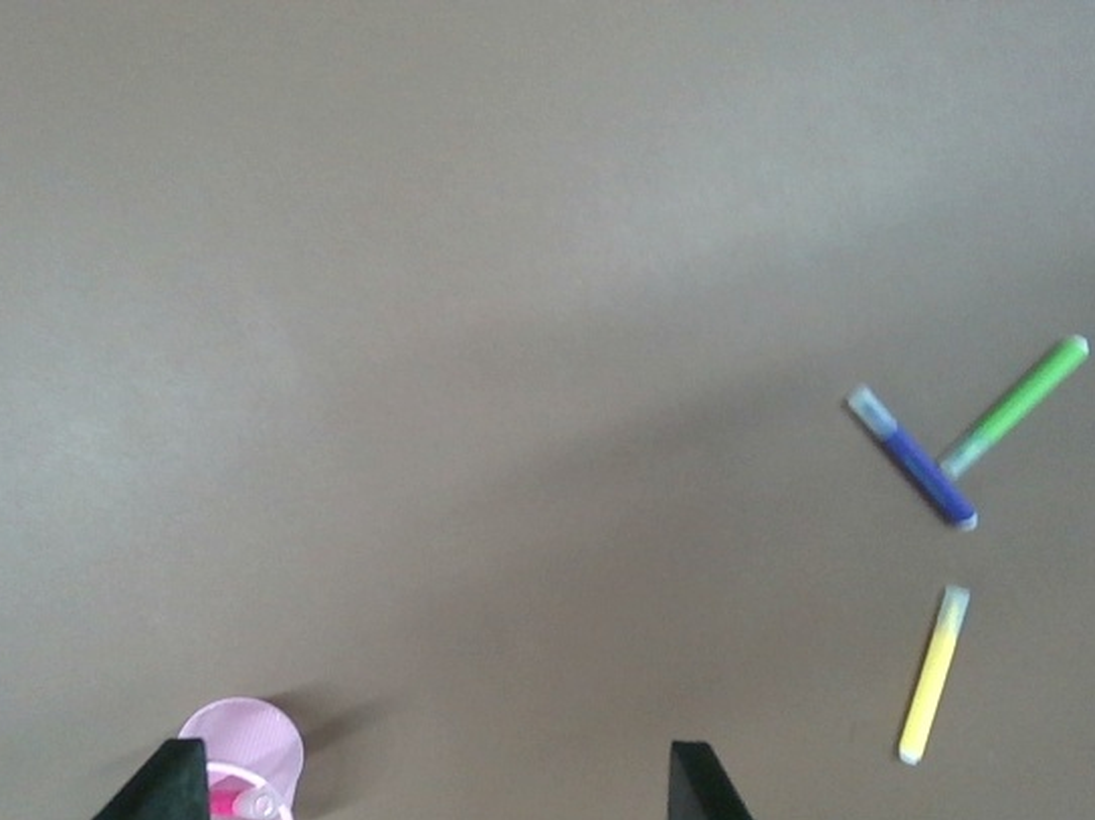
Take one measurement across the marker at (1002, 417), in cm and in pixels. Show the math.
Actual size ≈ 13.7 cm
Edge pixels: (945, 472), (1084, 338)
Size in the image = √((1084 − 945)² + (472 − 338)²) = 193 px
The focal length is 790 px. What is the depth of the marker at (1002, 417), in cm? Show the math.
Distance from the camera = focal length × actual size / size in the image = 790 × 13.7 / 193 = 56.1 cm
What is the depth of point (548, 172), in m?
0.490
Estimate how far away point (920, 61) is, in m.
0.512
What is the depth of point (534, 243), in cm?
49.5
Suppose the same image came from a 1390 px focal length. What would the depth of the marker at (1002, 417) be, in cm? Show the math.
Distance from the camera = focal length × actual size / size in the image = 1390 × 13.7 / 193 = 98.7 cm
